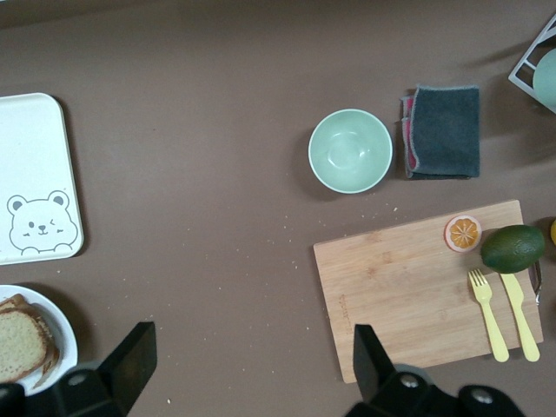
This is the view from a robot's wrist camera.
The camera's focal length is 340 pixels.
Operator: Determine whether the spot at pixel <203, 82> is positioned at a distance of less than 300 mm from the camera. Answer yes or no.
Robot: No.
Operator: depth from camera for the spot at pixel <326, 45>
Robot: 524 mm.
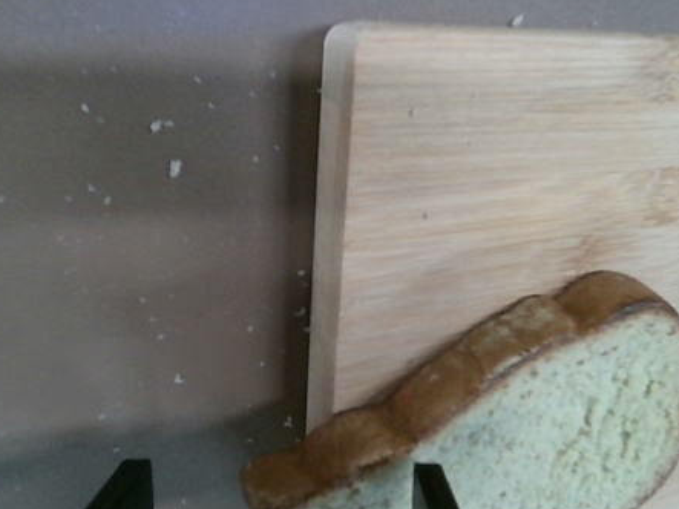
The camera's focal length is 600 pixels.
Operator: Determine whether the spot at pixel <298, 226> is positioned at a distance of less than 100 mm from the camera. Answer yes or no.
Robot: No.
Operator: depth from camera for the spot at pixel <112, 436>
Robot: 153 mm.
